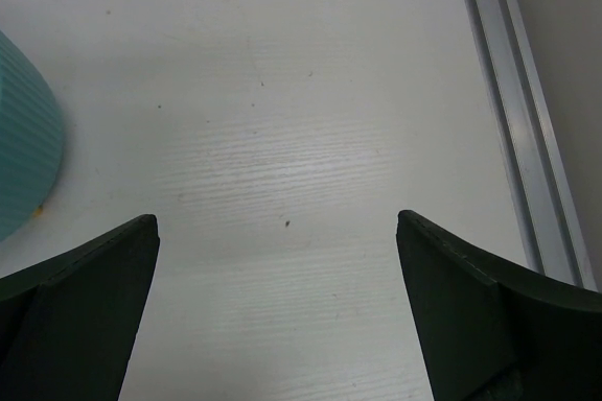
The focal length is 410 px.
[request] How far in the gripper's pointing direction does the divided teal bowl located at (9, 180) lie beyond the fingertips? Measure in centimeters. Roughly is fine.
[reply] 4
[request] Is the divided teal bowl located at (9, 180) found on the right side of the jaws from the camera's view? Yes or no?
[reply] No.
